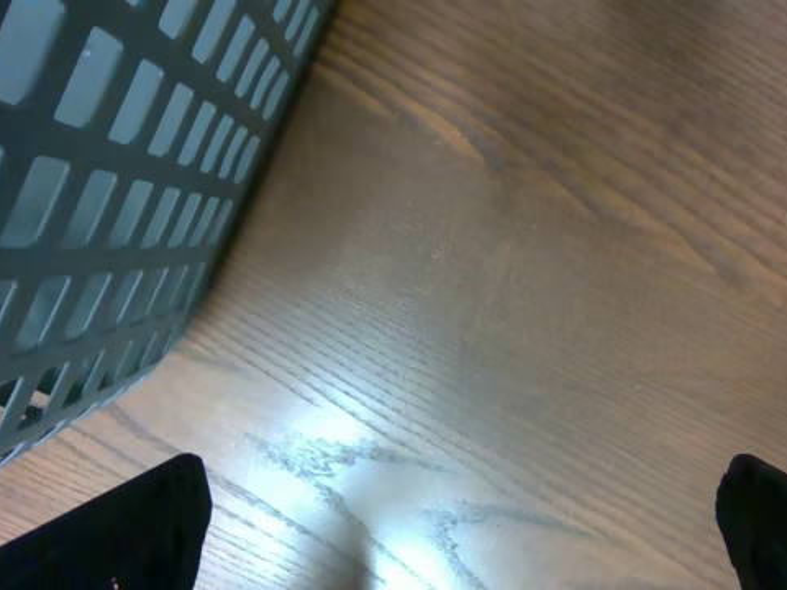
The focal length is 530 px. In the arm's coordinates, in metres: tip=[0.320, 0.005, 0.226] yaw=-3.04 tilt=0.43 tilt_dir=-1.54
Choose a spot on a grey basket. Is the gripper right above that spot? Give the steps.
Grey basket: pixel (109, 99)
Where the gripper would land: (446, 339)
Gap right in the picture ≈ -0.097 m
Gap up in the picture ≈ 0.088 m
Picture right, in the arm's axes = (cos(yaw), sin(yaw)) = (cos(-3.04), sin(-3.04)) = (-0.995, -0.101)
Picture up, in the arm's axes = (-sin(yaw), cos(yaw)) = (0.101, -0.995)
Move = gap right × picture right + gap up × picture up = -0.097 × (-0.995, -0.101) + 0.088 × (0.101, -0.995) = (0.105, -0.078) m
Target = tip + move = (0.320, 0.005) + (0.105, -0.078) = (0.425, -0.073) m
Distance to move = √(0.105² + (-0.078)²) = 0.131 m
Lined up (within 0.02 m)? 0.131 ≥ 0.02, so no
